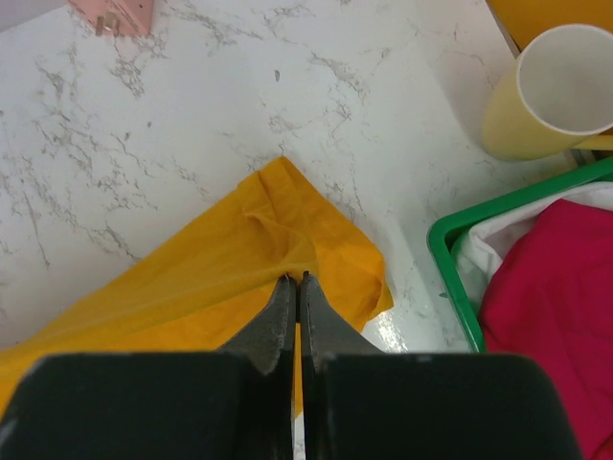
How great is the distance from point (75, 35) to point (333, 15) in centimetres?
28.2

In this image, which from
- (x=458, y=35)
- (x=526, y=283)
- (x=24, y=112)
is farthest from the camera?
(x=24, y=112)

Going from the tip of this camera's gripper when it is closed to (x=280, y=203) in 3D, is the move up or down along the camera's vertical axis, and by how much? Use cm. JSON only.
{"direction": "up", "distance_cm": 4.6}

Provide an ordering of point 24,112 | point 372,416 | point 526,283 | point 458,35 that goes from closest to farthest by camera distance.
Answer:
point 372,416
point 526,283
point 458,35
point 24,112

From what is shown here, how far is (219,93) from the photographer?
0.384m

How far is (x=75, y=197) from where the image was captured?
1.260 ft

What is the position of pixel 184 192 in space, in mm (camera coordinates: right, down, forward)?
(-121, -39, 376)

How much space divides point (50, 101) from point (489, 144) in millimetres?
452

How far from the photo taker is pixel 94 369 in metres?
0.033

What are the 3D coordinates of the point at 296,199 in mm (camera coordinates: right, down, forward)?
(-8, -28, 342)

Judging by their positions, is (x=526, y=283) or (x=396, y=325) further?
(x=396, y=325)

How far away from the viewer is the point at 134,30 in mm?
389

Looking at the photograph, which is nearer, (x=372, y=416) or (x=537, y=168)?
(x=372, y=416)

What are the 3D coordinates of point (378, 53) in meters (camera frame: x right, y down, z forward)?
(0.075, -0.179, 0.375)

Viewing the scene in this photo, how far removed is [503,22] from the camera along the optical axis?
1.233 feet

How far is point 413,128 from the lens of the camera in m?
0.364

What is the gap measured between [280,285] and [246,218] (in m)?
0.225

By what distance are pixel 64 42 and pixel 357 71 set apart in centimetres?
32.0

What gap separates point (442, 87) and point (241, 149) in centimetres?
20.7

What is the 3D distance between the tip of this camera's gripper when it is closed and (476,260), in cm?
20.5

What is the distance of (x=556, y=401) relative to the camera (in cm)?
3.2

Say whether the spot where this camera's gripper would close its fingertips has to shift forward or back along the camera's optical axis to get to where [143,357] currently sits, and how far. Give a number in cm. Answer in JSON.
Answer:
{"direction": "back", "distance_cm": 11.5}

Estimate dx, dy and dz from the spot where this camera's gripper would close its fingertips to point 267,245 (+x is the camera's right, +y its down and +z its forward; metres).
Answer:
(-0.031, -0.008, 0.185)

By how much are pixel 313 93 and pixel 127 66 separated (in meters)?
0.202

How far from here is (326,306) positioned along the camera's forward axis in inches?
4.29

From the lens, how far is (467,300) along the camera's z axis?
0.284m

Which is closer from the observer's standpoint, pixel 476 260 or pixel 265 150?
pixel 476 260
